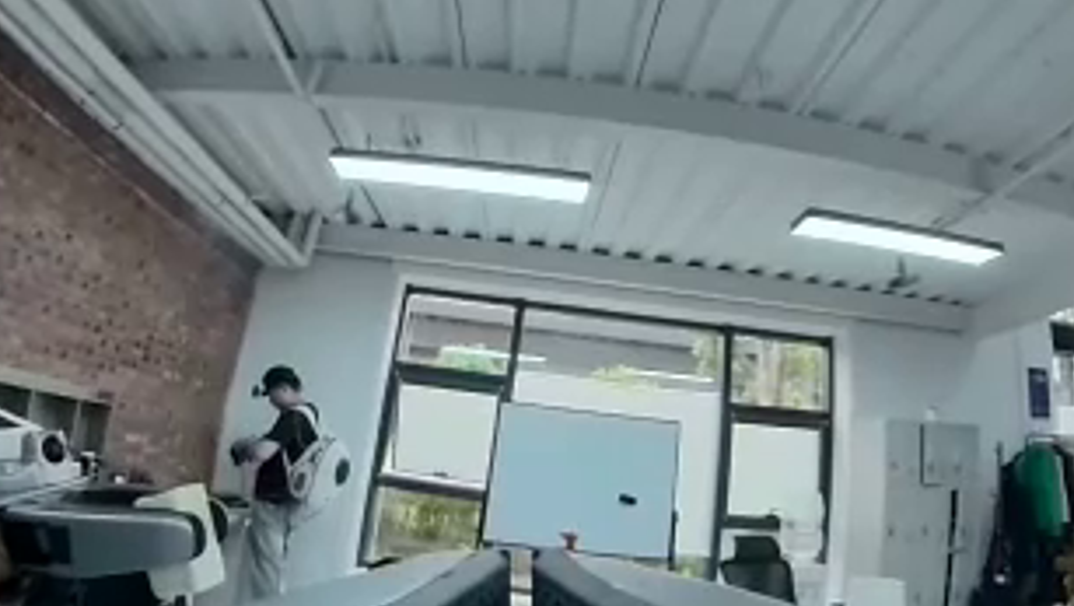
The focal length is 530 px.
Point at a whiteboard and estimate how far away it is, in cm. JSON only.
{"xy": [596, 478], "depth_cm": 319.5}
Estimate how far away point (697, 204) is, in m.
3.01
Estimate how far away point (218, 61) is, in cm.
218.4
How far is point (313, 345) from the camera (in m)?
3.81
